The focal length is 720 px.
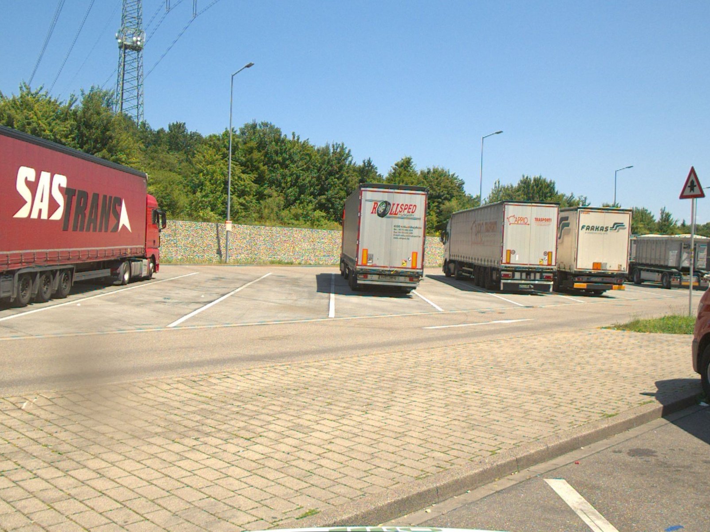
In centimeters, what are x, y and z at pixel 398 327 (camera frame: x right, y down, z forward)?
(98, 133, 1617)

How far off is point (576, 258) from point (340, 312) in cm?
1655

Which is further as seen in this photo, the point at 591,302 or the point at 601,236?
the point at 601,236

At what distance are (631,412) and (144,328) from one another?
1072cm

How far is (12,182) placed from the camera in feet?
53.7

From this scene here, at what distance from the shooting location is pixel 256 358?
10662 millimetres

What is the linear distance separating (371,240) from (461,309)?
4.93m

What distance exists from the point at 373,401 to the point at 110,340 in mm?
7178

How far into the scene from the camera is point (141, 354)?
10.9 meters

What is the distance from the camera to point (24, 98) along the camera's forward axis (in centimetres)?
4395

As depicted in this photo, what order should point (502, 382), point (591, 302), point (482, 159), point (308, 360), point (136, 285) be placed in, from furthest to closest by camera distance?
point (482, 159), point (591, 302), point (136, 285), point (308, 360), point (502, 382)

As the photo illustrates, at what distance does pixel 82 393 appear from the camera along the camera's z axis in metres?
6.90

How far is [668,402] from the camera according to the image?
764 centimetres

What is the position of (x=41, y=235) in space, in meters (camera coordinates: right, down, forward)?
(-7.96, -0.75, 18.08)

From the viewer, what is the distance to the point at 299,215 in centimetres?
5697

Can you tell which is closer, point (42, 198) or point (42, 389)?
point (42, 389)

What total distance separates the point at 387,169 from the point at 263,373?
209 feet

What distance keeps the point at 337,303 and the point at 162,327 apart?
842cm

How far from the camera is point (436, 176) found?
72370mm

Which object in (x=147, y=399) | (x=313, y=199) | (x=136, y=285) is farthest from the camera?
(x=313, y=199)

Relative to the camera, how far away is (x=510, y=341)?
12525mm

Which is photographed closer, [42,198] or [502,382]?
[502,382]

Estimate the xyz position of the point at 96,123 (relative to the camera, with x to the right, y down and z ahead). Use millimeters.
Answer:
(-16014, -8416, 44291)
